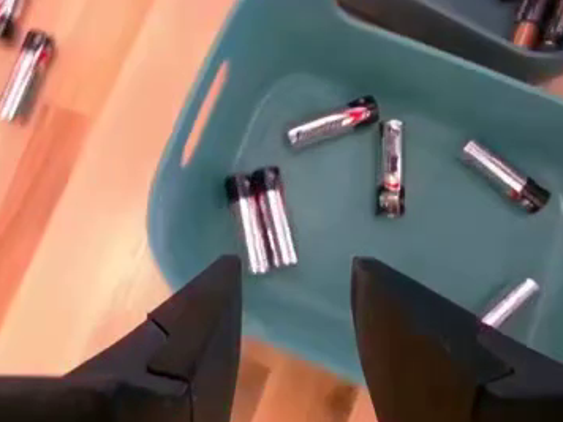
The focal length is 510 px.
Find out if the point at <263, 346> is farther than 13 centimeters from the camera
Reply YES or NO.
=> YES
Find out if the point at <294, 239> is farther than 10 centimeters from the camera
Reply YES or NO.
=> YES
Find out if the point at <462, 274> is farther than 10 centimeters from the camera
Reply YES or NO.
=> YES
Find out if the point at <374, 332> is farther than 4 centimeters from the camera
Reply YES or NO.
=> YES
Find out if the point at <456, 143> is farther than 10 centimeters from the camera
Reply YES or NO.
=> YES
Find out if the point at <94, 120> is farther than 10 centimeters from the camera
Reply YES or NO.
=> YES
